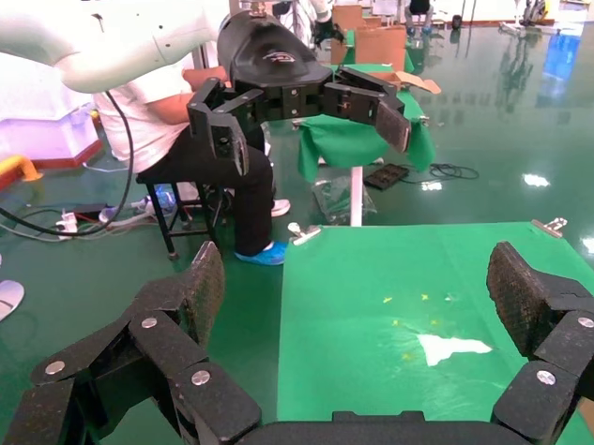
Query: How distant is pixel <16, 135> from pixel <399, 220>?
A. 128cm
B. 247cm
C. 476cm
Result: B
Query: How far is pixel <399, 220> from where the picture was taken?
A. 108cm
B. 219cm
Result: B
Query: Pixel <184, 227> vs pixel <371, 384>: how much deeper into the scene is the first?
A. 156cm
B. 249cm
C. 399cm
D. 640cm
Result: A
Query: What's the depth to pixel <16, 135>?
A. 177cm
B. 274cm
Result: B
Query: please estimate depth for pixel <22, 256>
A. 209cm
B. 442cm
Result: A
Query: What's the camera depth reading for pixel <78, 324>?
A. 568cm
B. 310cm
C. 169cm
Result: C
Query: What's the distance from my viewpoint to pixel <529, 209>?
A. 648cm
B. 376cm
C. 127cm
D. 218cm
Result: D
